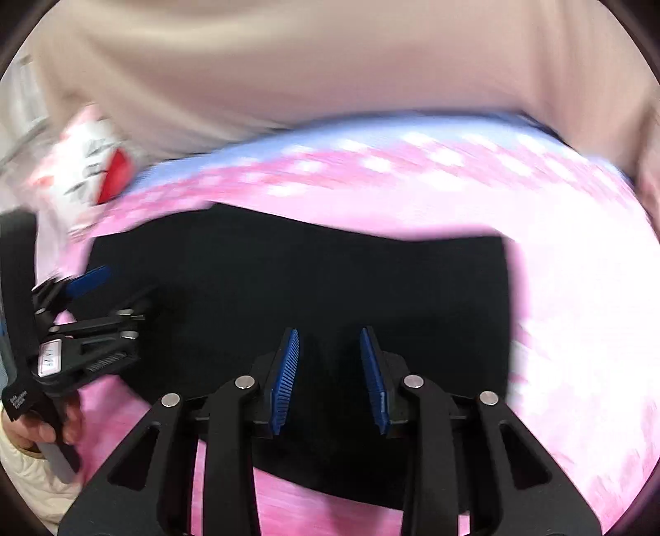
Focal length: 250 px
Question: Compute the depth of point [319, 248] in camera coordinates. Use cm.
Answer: 19.2cm

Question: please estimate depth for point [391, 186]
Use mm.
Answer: 263mm

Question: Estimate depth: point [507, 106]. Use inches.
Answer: 10.6in

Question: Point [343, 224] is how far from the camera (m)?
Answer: 0.240m

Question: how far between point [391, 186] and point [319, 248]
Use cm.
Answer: 12.8cm

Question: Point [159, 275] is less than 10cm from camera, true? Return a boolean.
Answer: false

